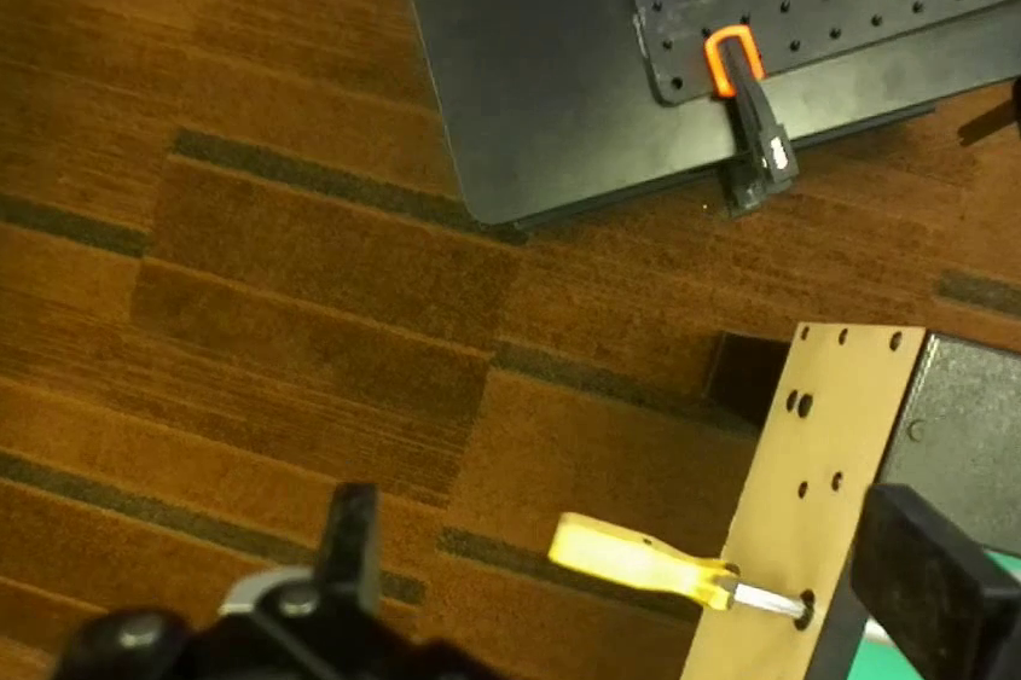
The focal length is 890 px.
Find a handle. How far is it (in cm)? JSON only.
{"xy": [636, 559], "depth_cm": 59.5}
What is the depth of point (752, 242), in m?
1.452
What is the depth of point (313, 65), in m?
1.518
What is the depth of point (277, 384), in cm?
159.4
